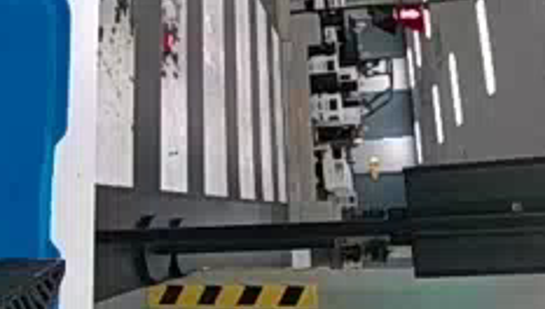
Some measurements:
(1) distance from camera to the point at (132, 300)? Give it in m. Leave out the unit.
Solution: 2.22
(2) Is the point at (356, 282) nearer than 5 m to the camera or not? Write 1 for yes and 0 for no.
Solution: 1
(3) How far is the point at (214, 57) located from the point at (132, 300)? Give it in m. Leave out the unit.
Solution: 1.90
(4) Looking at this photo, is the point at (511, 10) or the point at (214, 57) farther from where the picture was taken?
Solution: point at (511, 10)
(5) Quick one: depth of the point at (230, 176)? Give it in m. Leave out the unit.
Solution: 3.84
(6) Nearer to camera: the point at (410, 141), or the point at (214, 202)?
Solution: point at (214, 202)
